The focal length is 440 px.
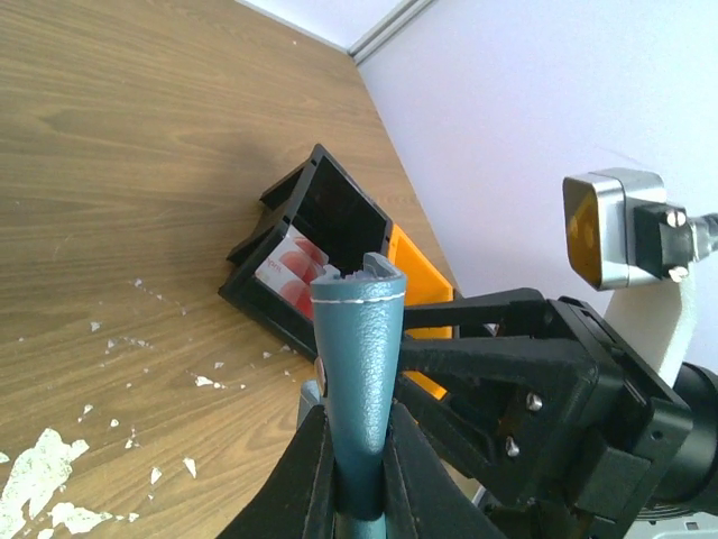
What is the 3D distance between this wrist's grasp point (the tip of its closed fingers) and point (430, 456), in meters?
0.029

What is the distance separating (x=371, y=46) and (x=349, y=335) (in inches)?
33.85

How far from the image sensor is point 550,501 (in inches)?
6.39

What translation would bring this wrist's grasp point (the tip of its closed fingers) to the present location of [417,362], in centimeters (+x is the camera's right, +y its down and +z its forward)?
(2.2, -0.2, 6.9)

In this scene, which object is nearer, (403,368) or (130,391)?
(403,368)

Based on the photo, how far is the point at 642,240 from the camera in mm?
151

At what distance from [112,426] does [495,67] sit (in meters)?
0.727

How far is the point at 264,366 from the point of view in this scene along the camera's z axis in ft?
1.230

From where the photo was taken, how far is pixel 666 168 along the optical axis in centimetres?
61.3

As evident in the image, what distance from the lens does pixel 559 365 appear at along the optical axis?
0.147 m

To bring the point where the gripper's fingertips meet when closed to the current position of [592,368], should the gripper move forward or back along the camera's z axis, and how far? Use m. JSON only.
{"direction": "forward", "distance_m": 0.049}

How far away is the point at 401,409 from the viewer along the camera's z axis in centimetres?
8.8

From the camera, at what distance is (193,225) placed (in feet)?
1.232

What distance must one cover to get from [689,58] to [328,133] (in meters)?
0.495

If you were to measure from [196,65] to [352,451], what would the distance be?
0.489 m

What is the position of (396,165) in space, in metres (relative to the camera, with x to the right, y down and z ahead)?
(0.068, -0.187, 0.759)

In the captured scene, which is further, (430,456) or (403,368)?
(403,368)

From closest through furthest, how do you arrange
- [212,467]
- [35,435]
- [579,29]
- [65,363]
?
[35,435] → [65,363] → [212,467] → [579,29]

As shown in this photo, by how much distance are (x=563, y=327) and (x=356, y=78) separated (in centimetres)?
70.7

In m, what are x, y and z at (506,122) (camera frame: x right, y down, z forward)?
(0.244, -0.248, 0.718)

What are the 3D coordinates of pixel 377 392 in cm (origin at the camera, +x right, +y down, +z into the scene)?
(0.3, 2.0, 7.4)

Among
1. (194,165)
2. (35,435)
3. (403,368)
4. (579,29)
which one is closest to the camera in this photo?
(403,368)

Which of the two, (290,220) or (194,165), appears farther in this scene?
(194,165)

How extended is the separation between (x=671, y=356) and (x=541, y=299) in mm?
57

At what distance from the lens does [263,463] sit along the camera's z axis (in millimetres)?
338

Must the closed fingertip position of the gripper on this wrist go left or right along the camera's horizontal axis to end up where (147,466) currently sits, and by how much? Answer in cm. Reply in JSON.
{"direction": "left", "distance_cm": 13.3}

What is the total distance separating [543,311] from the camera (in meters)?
0.202
